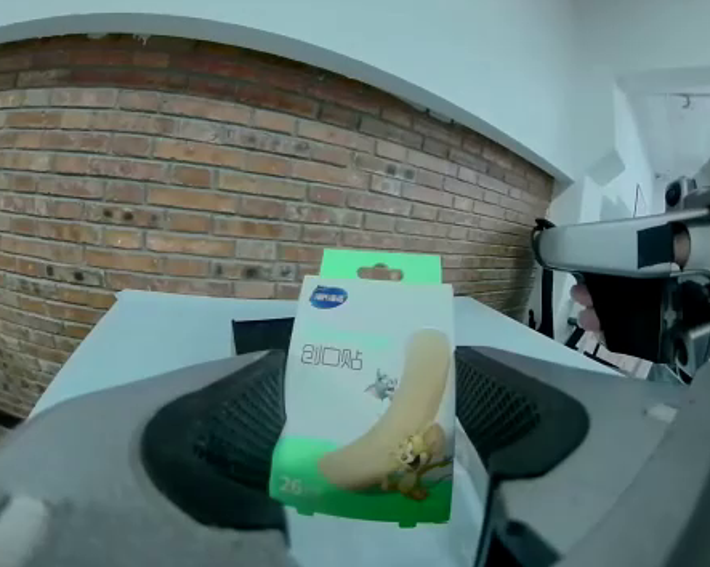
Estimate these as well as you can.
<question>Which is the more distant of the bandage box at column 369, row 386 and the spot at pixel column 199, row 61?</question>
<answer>The spot at pixel column 199, row 61</answer>
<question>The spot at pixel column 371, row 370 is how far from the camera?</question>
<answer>About 9.3 cm</answer>
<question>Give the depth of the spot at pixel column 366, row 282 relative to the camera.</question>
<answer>About 10.5 cm</answer>
